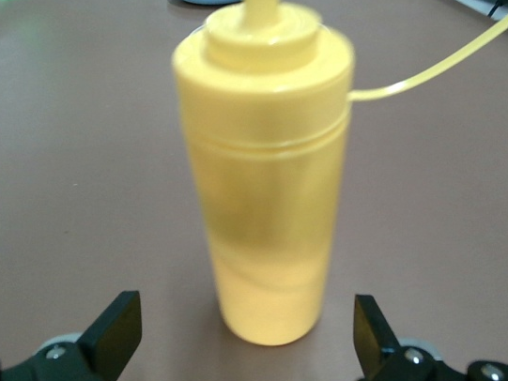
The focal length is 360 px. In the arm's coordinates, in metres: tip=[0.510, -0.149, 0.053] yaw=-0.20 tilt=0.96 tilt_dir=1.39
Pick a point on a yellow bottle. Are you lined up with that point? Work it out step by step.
Yellow bottle: pixel (263, 74)
Going straight down, the gripper lands at: (258, 356)
Offset right in the image ≈ 0.011 m
Offset up in the image ≈ 0.013 m
Image right, in the arm's axes = (cos(yaw), sin(yaw)) = (cos(-0.20), sin(-0.20)) = (0.980, -0.199)
Image up, in the arm's axes = (-sin(yaw), cos(yaw)) = (0.199, 0.980)
Move = offset right * image right + offset up * image up = 0.011 * (0.980, -0.199) + 0.013 * (0.199, 0.980) = (0.013, 0.011) m
Goal = tip + move = (0.510, -0.149) + (0.013, 0.011) = (0.523, -0.138) m
Distance to move = sqrt(0.013^2 + 0.011^2) = 0.017 m
Lined up (within 0.02 m)? 0.017 < 0.02, so yes
